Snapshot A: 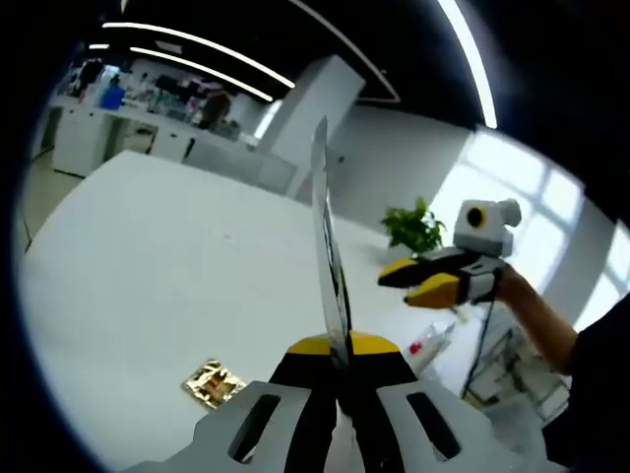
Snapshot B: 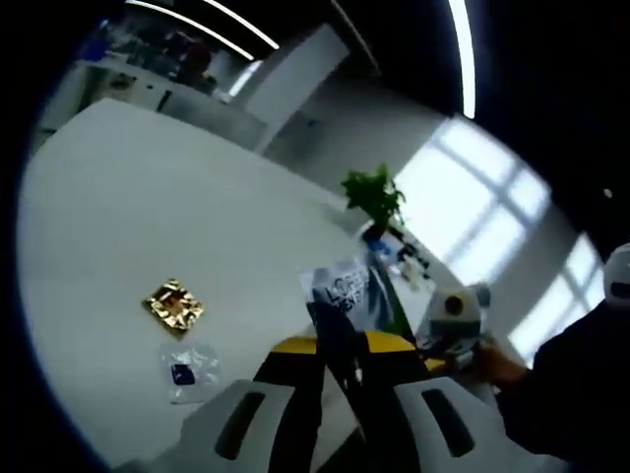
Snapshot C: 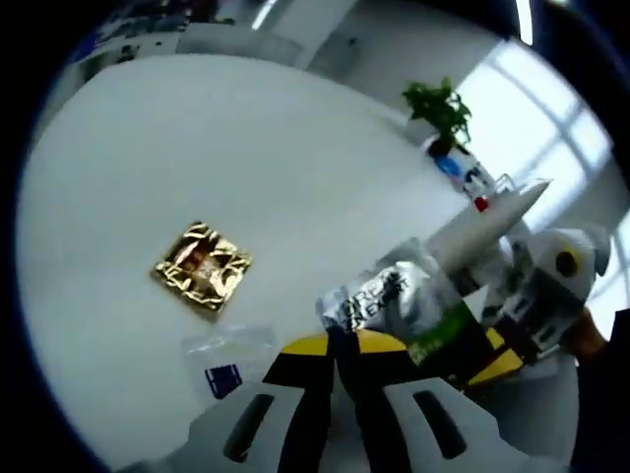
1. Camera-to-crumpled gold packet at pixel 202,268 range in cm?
13.1 cm.
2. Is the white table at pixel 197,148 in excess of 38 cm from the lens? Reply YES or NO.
NO.
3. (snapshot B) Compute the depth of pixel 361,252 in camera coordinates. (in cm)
88.6 cm.
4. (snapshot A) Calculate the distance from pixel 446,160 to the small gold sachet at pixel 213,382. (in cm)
282.6 cm.
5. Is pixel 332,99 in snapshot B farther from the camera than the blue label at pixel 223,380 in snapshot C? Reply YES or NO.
YES.
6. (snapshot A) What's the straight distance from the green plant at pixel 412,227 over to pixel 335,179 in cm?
239.3 cm.
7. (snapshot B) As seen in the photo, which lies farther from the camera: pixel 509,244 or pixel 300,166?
Pixel 300,166.
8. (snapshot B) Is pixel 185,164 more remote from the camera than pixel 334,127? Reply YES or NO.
NO.
